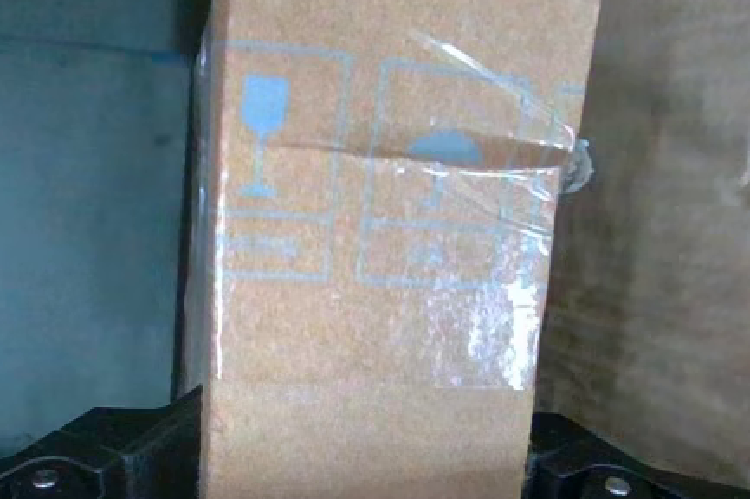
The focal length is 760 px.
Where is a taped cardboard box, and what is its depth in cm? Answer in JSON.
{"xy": [402, 37], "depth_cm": 11.0}
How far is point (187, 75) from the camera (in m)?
0.305
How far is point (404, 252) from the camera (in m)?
0.116
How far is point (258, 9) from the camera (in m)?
0.106
